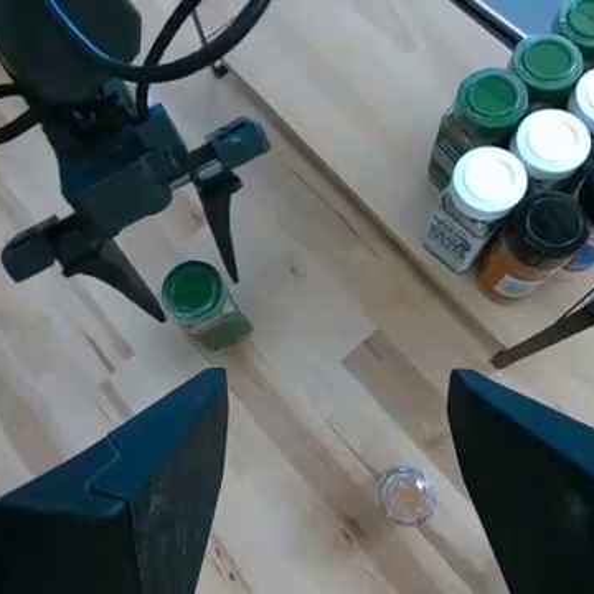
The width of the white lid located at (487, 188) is 43 millimeters.
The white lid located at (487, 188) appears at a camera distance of 325 millimeters.
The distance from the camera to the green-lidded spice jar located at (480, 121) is 340 millimeters.
